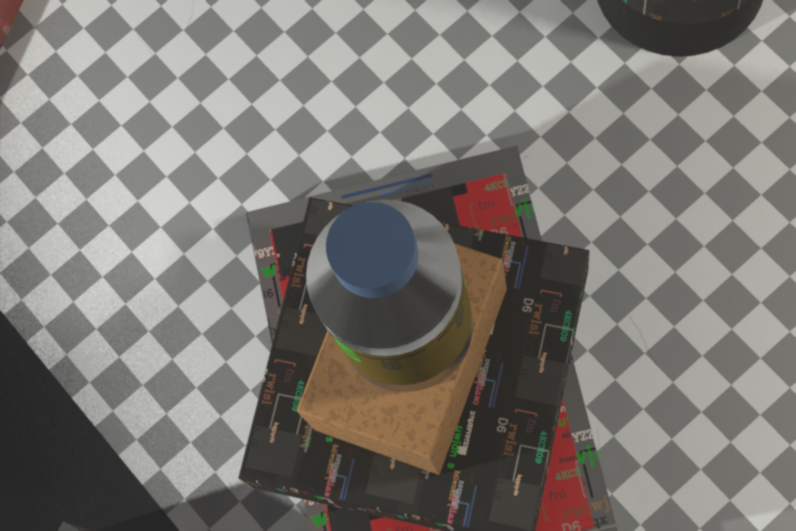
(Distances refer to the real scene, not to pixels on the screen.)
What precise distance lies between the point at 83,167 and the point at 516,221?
23.2 cm

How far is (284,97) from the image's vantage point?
773 mm

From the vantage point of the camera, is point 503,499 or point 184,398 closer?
point 503,499

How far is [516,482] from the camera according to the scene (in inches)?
25.09

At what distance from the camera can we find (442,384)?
1.971 ft

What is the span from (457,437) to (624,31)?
0.24 metres

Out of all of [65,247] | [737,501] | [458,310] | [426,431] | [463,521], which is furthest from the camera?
[65,247]

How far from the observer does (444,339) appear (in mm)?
547

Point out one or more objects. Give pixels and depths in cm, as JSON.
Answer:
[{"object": "bottle", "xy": [391, 294], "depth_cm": 50.6}]

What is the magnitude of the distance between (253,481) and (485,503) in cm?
10.2

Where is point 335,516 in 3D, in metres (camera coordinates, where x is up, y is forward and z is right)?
(-0.115, 0.680, -0.029)

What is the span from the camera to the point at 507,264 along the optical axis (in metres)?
0.66

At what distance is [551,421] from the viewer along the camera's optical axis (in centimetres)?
64.3

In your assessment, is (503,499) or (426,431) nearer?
(426,431)

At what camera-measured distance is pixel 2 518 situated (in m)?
0.73

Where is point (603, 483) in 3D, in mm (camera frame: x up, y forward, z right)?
(-100, 683, 94)

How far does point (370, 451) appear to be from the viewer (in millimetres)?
648

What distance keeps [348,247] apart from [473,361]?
0.491 ft
